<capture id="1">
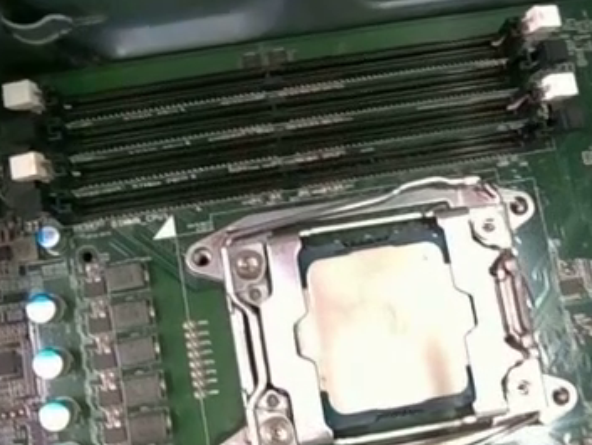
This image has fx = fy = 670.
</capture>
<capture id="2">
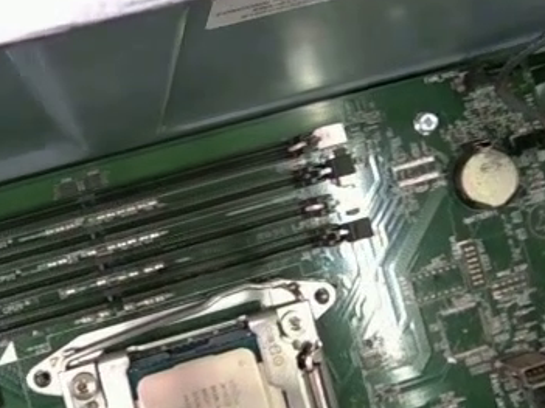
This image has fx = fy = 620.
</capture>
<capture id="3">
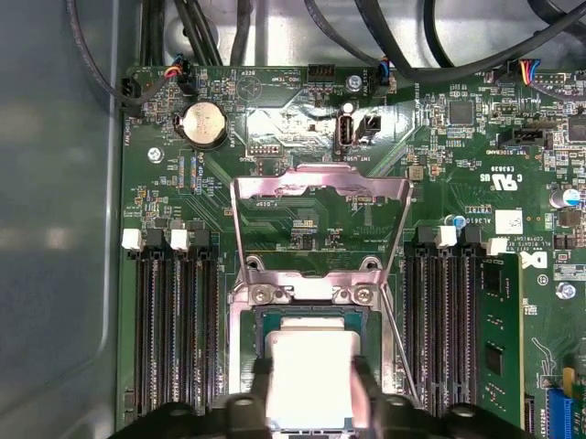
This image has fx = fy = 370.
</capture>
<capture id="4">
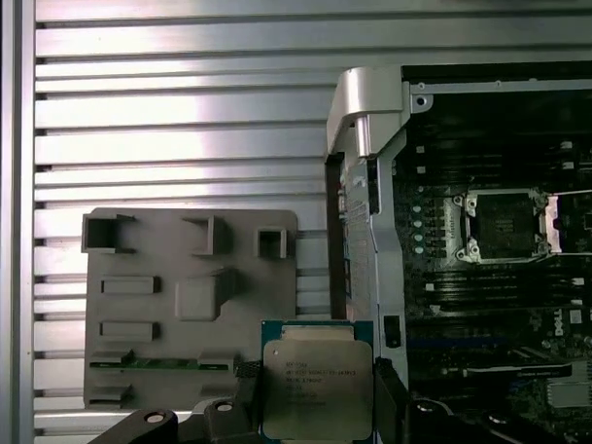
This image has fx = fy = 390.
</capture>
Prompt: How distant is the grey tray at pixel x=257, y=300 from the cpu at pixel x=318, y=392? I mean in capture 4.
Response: 25.8 cm

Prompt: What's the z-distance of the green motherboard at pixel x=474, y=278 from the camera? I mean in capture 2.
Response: 22.2 cm

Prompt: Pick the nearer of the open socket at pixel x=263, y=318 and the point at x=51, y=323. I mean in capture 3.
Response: The point at x=51, y=323

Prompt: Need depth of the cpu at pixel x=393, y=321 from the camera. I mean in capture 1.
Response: 18.2 cm

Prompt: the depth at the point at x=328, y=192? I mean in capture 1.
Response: 19.5 cm

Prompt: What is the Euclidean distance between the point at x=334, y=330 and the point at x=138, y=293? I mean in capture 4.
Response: 29.3 cm

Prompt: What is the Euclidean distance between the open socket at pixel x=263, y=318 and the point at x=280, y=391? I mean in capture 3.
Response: 3.2 cm

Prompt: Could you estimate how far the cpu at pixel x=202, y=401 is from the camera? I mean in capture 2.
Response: 19.0 cm

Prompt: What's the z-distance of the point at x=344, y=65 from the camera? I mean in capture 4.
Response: 42.1 cm

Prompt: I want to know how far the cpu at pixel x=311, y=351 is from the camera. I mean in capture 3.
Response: 15.7 cm

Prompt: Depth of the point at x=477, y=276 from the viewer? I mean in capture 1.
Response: 18.7 cm

